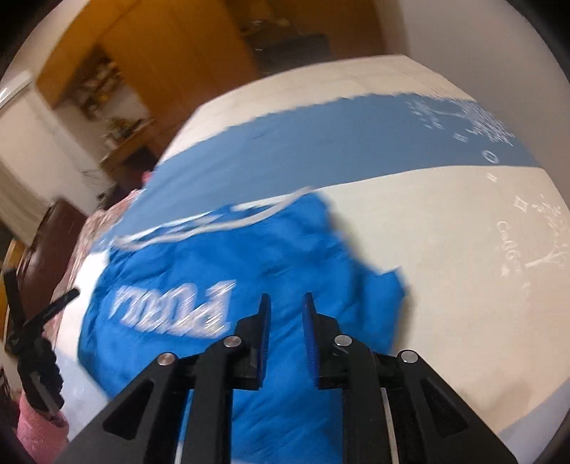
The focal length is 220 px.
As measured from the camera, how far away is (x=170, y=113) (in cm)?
160.7

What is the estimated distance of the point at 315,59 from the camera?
38.68 inches

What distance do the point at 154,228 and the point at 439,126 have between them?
589 millimetres

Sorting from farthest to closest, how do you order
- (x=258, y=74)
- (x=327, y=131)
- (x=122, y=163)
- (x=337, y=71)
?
(x=122, y=163) → (x=258, y=74) → (x=337, y=71) → (x=327, y=131)

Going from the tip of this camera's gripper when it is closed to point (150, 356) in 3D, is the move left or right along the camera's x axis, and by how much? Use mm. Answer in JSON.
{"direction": "left", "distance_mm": 159}

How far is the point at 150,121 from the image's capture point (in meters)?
1.671

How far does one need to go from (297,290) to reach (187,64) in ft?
6.530

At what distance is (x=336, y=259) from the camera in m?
0.188

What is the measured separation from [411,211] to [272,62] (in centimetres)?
135.5

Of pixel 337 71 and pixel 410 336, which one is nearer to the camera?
pixel 410 336

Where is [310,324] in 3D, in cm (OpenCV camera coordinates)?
(1.1, 3.7, 9.4)

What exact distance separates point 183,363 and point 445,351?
206mm

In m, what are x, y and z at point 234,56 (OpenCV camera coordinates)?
(-0.406, -1.460, 1.234)

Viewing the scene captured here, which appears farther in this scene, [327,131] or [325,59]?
[325,59]

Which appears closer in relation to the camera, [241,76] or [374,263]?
[374,263]

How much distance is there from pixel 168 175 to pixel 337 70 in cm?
66.7

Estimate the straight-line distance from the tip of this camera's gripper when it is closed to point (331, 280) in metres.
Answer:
0.060

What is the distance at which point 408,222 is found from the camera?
22.4 centimetres

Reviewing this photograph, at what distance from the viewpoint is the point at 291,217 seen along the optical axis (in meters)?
0.226

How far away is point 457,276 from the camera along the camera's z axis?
0.564ft

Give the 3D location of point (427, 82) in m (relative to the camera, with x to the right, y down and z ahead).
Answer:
(0.411, -0.462, 0.407)

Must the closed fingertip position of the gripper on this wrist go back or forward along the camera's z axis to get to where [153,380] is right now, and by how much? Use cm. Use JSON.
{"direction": "back", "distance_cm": 7.4}

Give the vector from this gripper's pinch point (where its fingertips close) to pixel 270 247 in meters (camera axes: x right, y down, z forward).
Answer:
(-0.016, -0.031, 0.088)

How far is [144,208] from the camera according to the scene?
0.452 m

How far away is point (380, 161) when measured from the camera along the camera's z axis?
11.29 inches

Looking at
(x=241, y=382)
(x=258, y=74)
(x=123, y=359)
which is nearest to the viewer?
(x=241, y=382)
